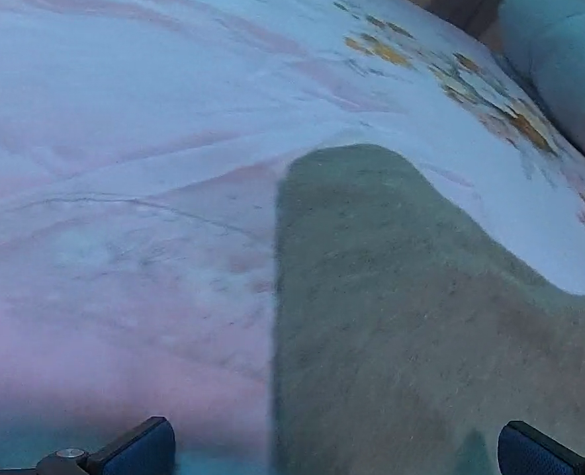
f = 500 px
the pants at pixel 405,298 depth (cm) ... 19
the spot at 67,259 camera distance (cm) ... 16
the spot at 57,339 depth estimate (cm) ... 13
